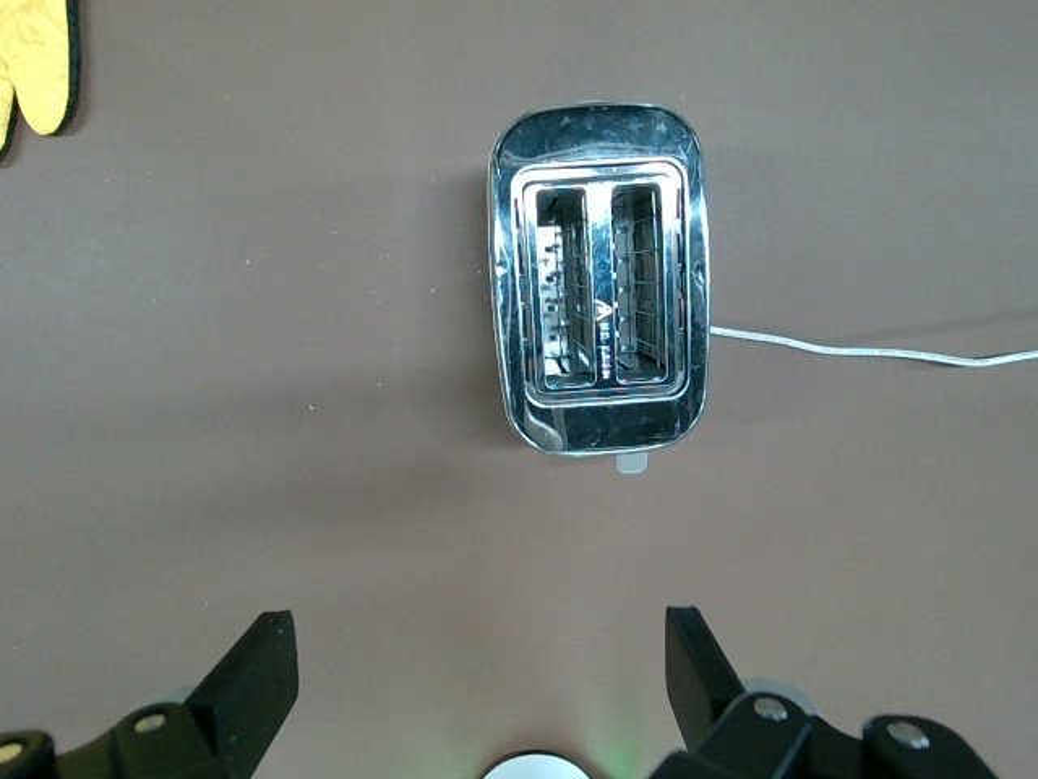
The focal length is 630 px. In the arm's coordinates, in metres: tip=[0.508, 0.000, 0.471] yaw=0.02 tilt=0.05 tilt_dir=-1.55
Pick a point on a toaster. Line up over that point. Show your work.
Toaster: at (599, 276)
Where the gripper would land: (503, 404)
Gap right in the picture ≈ 0.069 m
Gap up in the picture ≈ 0.092 m
Picture right, in the arm's axes = (cos(yaw), sin(yaw)) = (cos(0.02), sin(0.02)) = (1.000, 0.020)
Picture up, in the arm's axes = (-sin(yaw), cos(yaw)) = (-0.020, 1.000)
Move = gap right × picture right + gap up × picture up = 0.069 × (1.000, 0.020) + 0.092 × (-0.020, 1.000) = (0.067, 0.093) m
Goal = tip + move = (0.508, 0.000) + (0.067, 0.093) = (0.575, 0.093) m
Length of the move = √(0.067² + 0.093²) = 0.115 m
Lined up to begin with (within 0.02 m)? 0.115 ≥ 0.02, so no
